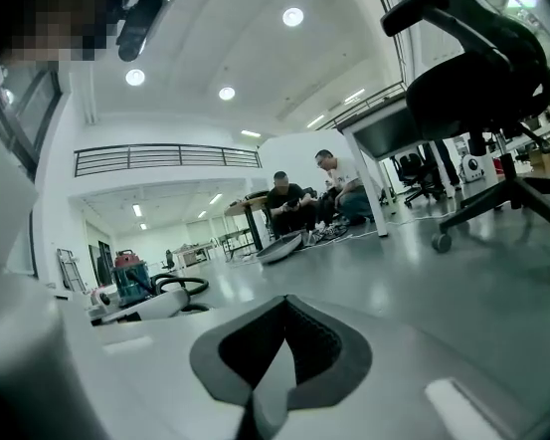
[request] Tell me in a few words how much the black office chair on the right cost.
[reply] Can't tell from the photo
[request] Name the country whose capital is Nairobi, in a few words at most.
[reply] Kenya
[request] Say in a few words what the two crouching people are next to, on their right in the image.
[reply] A table with white legs
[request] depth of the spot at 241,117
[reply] ~19.7 feet
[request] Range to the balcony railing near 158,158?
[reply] ~11.9 feet
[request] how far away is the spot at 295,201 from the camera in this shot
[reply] ~5.1 feet
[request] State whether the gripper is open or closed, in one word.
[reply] Closed
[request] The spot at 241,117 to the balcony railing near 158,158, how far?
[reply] ~13.4 feet
